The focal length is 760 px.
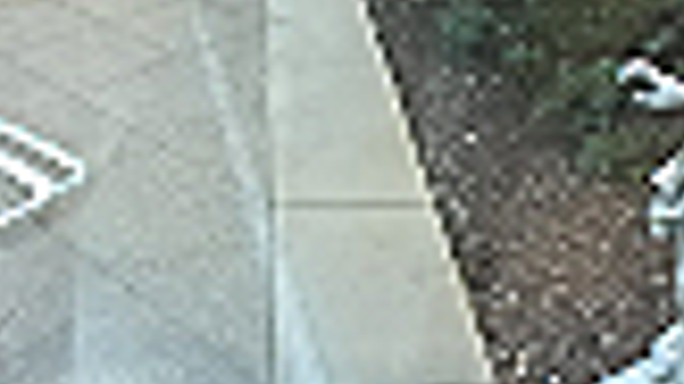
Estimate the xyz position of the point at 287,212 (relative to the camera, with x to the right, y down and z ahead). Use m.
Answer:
(-0.131, 0.050, 1.862)

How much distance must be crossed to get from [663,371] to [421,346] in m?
0.515

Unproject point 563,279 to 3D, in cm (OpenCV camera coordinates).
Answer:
(57.6, 22.7, 195.1)

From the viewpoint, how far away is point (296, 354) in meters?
1.546

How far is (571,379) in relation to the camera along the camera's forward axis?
68.94 inches

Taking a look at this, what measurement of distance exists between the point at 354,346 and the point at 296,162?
58.6cm

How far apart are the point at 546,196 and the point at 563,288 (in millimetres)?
290

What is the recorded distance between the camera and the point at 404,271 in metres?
1.818

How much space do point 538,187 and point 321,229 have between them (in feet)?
2.153

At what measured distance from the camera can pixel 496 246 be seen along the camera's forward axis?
1.985 metres

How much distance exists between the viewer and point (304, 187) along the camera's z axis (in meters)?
1.969

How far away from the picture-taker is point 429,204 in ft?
6.610

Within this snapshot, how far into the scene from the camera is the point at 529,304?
6.183 feet

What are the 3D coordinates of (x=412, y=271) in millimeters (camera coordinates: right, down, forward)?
(173, 190, 1820)

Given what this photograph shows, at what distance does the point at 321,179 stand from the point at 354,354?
554 mm

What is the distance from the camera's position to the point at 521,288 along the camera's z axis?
1.919 metres

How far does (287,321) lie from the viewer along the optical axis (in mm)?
1587
